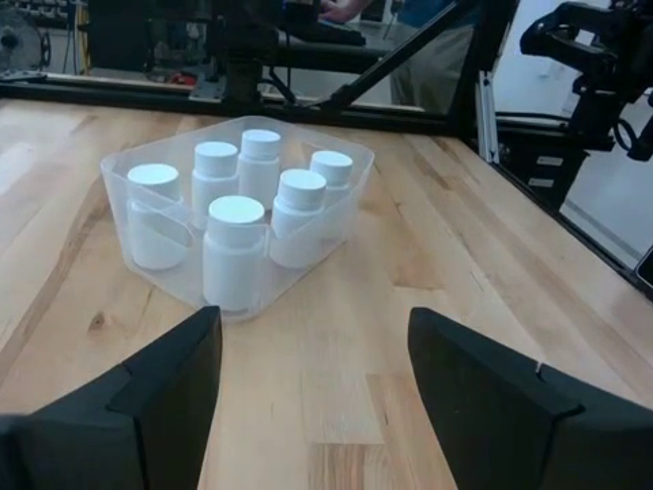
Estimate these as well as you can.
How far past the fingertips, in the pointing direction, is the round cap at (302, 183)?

Still 23.1cm.

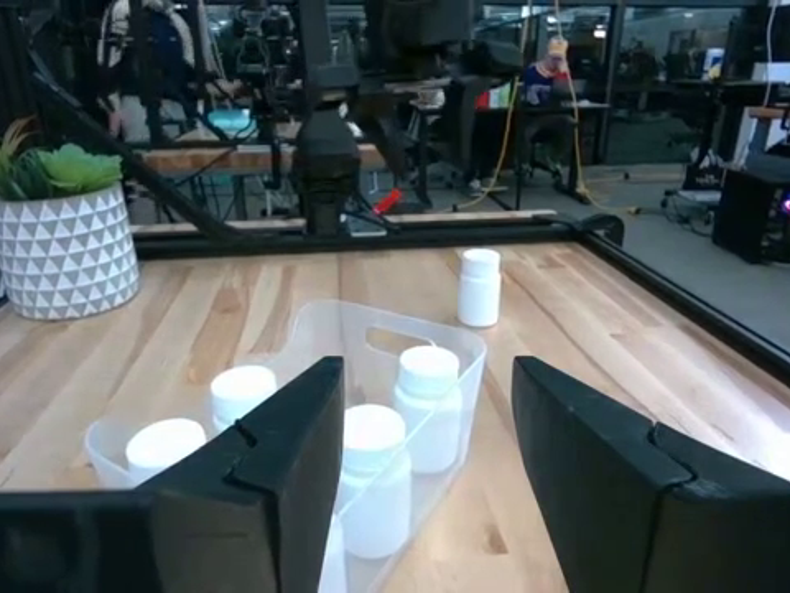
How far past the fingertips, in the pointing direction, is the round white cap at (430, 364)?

Still 18.7cm.

